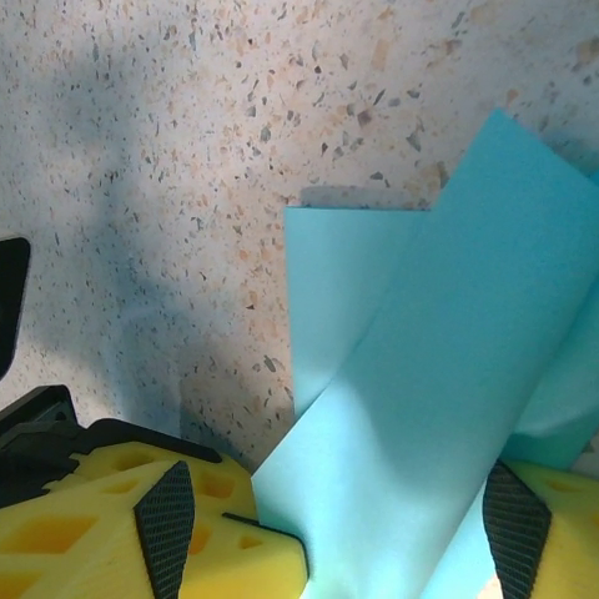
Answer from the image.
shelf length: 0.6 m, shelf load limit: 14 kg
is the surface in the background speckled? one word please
yes

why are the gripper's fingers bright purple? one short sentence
they aren't purple, they're yellow with black parts.

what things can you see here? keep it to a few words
teal paper-like strips, yellow and black gripper fingers, speckled surface

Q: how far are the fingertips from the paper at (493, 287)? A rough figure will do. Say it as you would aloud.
five centimetres

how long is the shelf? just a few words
0.6 m

